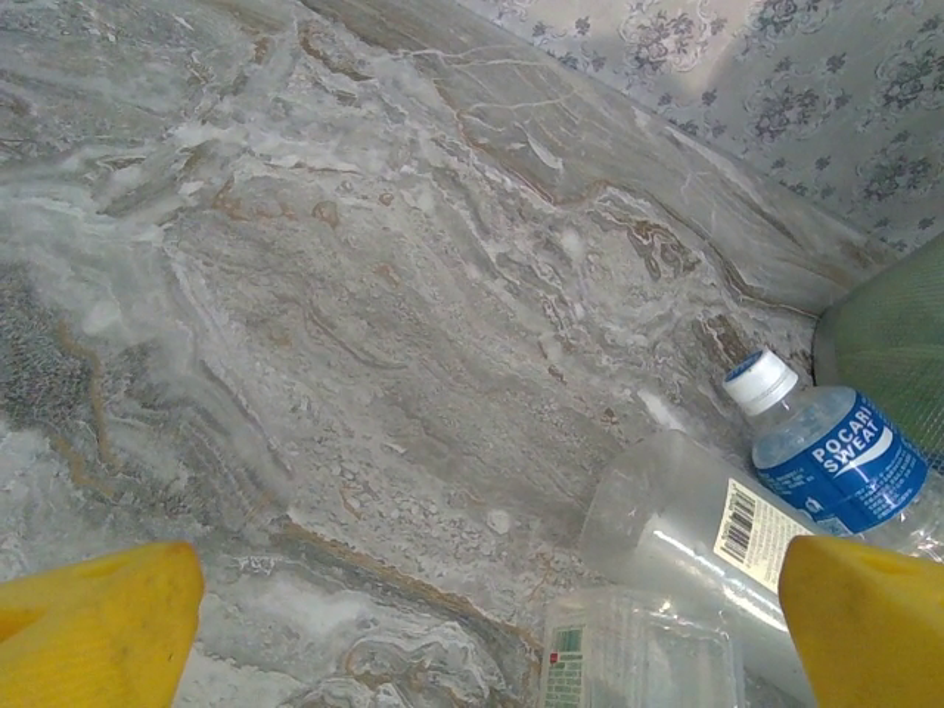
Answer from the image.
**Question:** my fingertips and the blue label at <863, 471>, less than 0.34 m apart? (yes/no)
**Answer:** yes

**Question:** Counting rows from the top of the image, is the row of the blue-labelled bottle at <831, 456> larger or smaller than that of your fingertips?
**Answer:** The row number is smaller for the blue-labelled bottle at <831, 456>.

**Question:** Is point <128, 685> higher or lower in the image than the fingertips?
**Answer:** In the image, point <128, 685> appears lower than the fingertips.

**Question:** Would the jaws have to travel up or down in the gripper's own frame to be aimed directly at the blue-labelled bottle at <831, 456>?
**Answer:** To aim directly at the blue-labelled bottle at <831, 456>, the end effector must shift, in its own frame, down.

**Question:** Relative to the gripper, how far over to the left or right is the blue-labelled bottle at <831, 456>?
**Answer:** The TCP must translate sideways to align with the blue-labelled bottle at <831, 456>, by 15.9 cm right.

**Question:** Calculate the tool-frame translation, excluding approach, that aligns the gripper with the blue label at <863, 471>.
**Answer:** The in-plane displacement from the gripper axis to the blue label at <863, 471> amounts to 17.1 cm right and 8.8 cm down.

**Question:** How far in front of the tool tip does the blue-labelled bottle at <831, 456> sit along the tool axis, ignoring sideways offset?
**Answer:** Measured along the approach axis, the fingertips are short of the blue-labelled bottle at <831, 456> by 15.1 cm.

